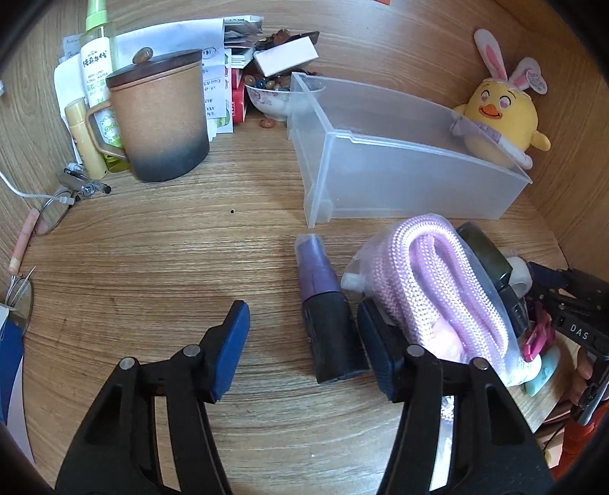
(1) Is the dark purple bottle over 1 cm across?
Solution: yes
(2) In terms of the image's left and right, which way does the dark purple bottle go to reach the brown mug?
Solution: left
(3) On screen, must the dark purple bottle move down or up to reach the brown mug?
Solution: up
